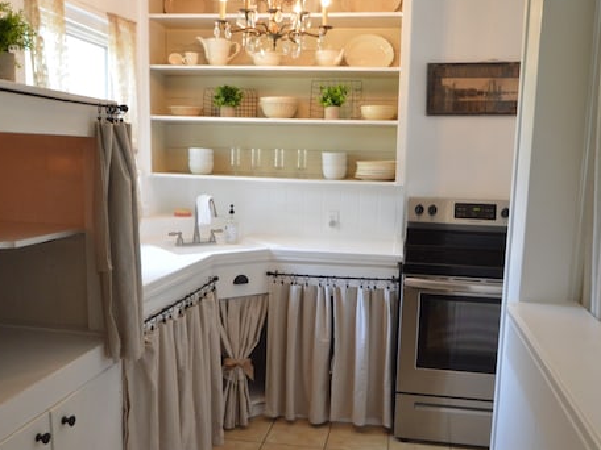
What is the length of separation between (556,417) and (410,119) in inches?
94.6

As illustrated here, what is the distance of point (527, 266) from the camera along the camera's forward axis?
5.00 ft

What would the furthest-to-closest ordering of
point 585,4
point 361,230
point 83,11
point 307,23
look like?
1. point 361,230
2. point 83,11
3. point 307,23
4. point 585,4

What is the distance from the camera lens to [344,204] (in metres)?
3.41

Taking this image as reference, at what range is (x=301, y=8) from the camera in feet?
6.81

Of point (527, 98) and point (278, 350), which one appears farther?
point (278, 350)

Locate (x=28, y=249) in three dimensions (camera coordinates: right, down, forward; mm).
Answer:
(-880, 79, 1796)

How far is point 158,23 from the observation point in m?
3.32

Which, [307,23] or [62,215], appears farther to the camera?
[307,23]

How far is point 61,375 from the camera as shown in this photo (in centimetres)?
149

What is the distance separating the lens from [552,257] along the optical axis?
151 centimetres

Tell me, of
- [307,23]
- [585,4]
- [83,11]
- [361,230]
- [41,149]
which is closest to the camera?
[585,4]

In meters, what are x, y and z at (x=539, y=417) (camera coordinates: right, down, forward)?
(0.53, 0.43, 1.20)

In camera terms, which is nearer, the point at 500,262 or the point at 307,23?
the point at 307,23

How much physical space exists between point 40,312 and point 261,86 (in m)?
2.10

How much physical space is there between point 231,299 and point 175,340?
0.63 meters

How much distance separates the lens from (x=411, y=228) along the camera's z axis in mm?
3124

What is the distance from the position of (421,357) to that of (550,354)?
172cm

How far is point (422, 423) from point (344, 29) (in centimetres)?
229

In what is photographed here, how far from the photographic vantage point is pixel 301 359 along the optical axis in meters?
3.01

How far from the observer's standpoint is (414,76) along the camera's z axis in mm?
3201

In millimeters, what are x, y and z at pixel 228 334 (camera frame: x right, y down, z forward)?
(-380, 585, 2906)

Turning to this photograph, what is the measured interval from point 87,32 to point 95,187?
5.31ft
